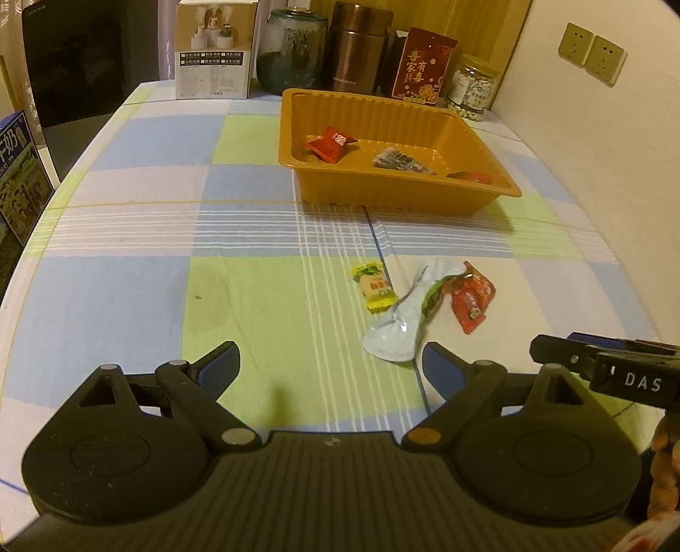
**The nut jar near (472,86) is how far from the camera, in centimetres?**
Estimated at 54.7 centimetres.

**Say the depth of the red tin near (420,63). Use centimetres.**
The red tin near (420,63) sits about 50.6 centimetres away.

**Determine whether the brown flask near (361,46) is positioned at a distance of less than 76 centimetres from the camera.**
Yes

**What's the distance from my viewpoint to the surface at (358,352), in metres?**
I'd estimate 0.236 metres.

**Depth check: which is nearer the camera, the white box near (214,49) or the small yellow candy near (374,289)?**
The small yellow candy is nearer.

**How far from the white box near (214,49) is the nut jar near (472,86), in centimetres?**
It comes to 51.3 centimetres.

